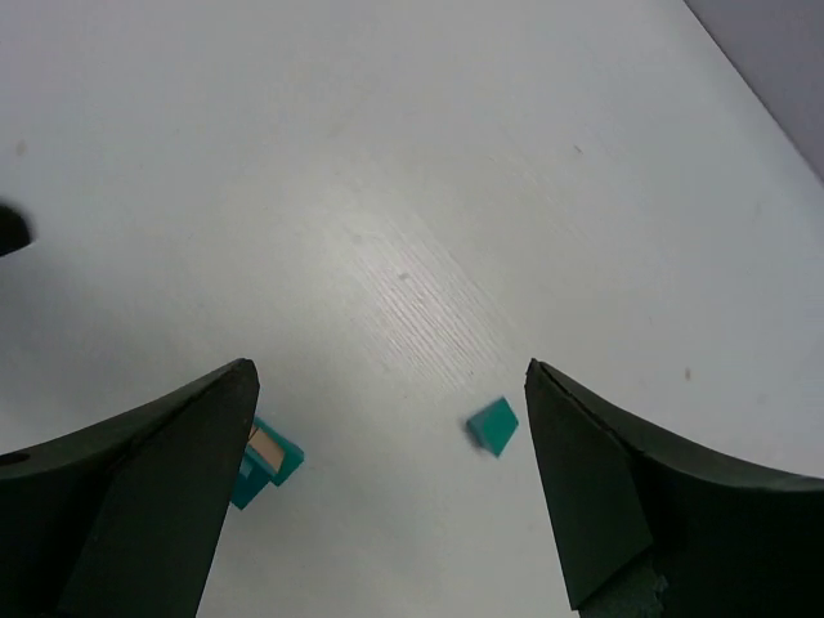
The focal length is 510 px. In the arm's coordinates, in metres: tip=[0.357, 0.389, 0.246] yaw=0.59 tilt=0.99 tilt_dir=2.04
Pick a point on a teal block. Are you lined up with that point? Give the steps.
Teal block: at (491, 425)
Spot straight below the gripper: (350, 365)
Gap right in the image ≈ 0.101 m
Gap up in the image ≈ -0.043 m
Image right, in the arm's axes = (cos(yaw), sin(yaw)) = (cos(0.59), sin(0.59)) = (0.831, 0.556)
Image up, in the arm's axes = (-sin(yaw), cos(yaw)) = (-0.556, 0.831)
Move = gap right × image right + gap up × image up = 0.101 × (0.831, 0.556) + (-0.043) × (-0.556, 0.831) = (0.108, 0.020) m
Goal = tip + move = (0.357, 0.389) + (0.108, 0.020) = (0.465, 0.409) m
Distance to move = √(0.108² + 0.020²) = 0.110 m
Lined up (within 0.02 m)? 0.110 ≥ 0.02, so no
